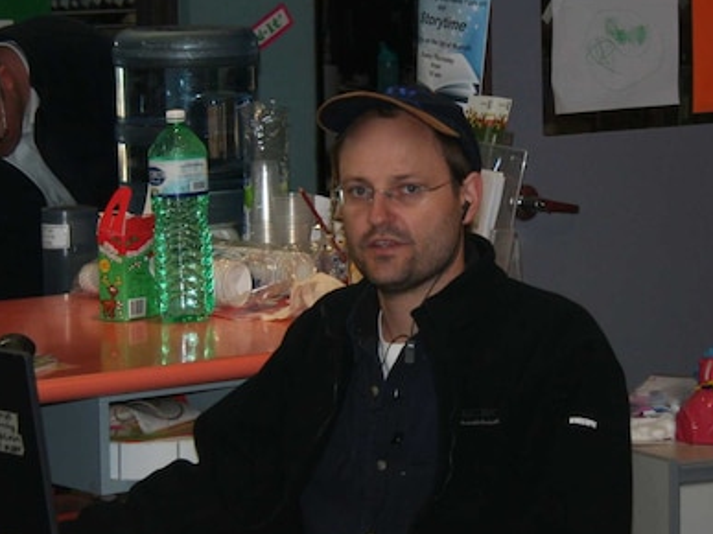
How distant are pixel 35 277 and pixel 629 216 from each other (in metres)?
1.38

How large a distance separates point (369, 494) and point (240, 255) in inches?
53.1

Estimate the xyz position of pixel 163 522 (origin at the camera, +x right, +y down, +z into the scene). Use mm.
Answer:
(-262, 347, 2890)

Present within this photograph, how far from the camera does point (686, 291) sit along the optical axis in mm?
4714

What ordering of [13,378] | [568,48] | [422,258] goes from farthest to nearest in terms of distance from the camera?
[568,48], [422,258], [13,378]

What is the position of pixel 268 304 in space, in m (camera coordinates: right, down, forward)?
(-0.17, 0.07, 4.02)

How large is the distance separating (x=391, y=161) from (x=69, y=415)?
1025 millimetres

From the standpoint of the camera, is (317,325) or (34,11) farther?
(34,11)

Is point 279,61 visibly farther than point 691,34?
Yes

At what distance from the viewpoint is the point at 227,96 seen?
15.7ft

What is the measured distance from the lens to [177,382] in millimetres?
3562

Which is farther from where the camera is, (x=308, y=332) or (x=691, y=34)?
(x=691, y=34)

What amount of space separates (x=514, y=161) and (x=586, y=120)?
54cm

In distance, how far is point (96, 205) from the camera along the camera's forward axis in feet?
16.2

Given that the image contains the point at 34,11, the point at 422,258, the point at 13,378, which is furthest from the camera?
the point at 34,11

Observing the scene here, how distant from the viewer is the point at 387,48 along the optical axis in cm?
792

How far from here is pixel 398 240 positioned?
2.84 meters

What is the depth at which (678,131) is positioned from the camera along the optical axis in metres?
4.65

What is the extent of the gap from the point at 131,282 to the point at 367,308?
1.11m

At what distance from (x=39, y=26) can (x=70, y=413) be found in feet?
5.59

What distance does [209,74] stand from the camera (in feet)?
16.7

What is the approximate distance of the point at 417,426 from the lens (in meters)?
2.83

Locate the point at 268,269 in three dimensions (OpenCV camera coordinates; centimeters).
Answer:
(-17, 1, 408)
